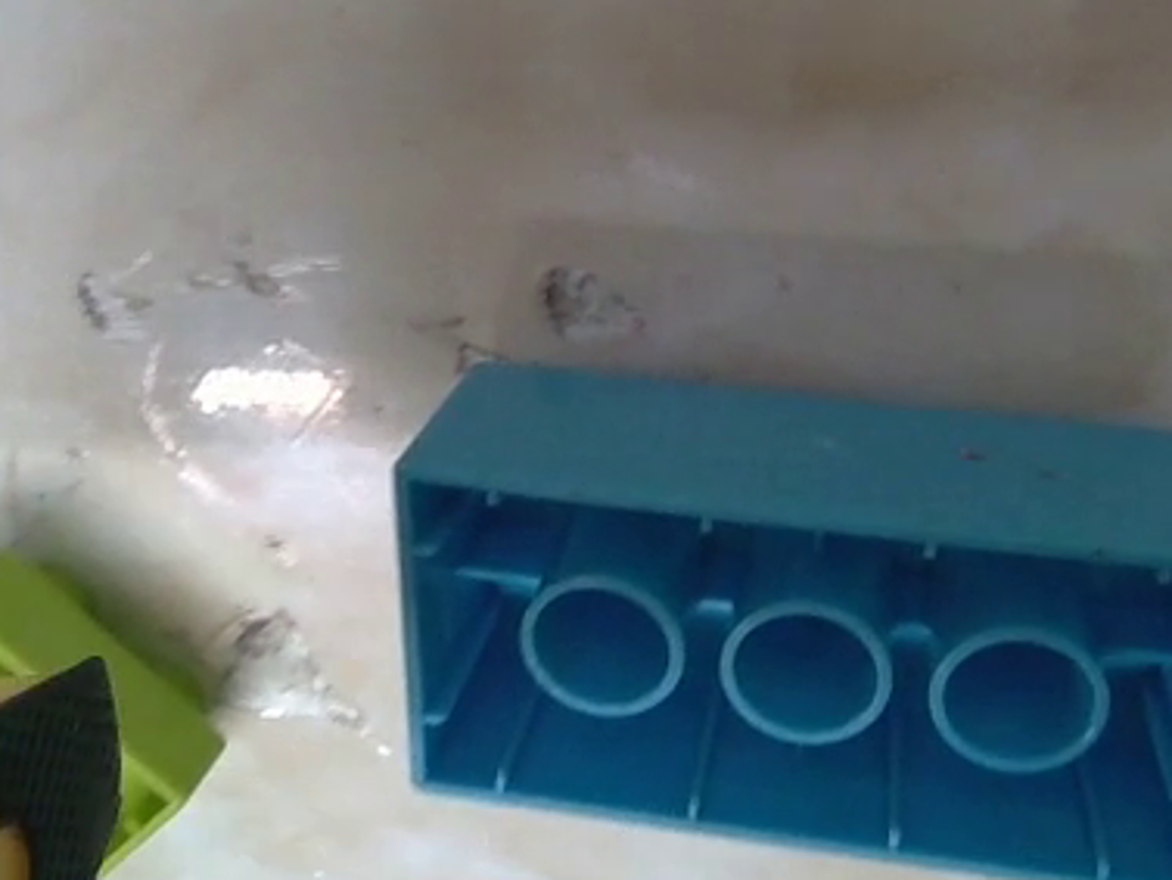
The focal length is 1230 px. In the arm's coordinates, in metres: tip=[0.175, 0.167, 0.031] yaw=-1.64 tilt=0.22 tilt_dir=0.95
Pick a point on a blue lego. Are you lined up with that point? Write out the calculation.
Blue lego: at (831, 635)
Where the gripper would land: (690, 708)
Error right in the picture ≈ 0.011 m
Error up in the picture ≈ 0.004 m
Picture right, in the arm's axes = (cos(yaw), sin(yaw)) = (cos(-1.64), sin(-1.64)) = (-0.069, -0.998)
Picture up, in the arm's axes = (-sin(yaw), cos(yaw)) = (0.998, -0.069)
Move = error right × picture right + error up × picture up = 0.011 × (-0.069, -0.998) + 0.004 × (0.998, -0.069) = (0.003, -0.011) m
Target = tip + move = (0.175, 0.167) + (0.003, -0.011) = (0.178, 0.156) m
Length of the move = √(0.003² + (-0.011)²) = 0.011 m
Lined up (within 0.02 m)? 0.011 < 0.02, so yes
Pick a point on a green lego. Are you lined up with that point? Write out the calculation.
Green lego: at (23, 651)
Where the gripper would land: (690, 708)
Error right in the picture ≈ -0.067 m
Error up in the picture ≈ -0.010 m, after correcting for the viewing angle (in raw pixels, the point is above the landing spot)
Picture right, in the arm's axes = (cos(yaw), sin(yaw)) = (cos(-1.64), sin(-1.64)) = (-0.069, -0.998)
Picture up, in the arm's axes = (-sin(yaw), cos(yaw)) = (0.998, -0.069)
Move = error right × picture right + error up × picture up = -0.067 × (-0.069, -0.998) + (-0.010) × (0.998, -0.069) = (-0.005, 0.068) m
Target = tip + move = (0.175, 0.167) + (-0.005, 0.068) = (0.170, 0.235) m
Length of the move = √((-0.005)² + 0.068²) = 0.068 m
Lined up (within 0.02 m)? 0.068 ≥ 0.02, so no
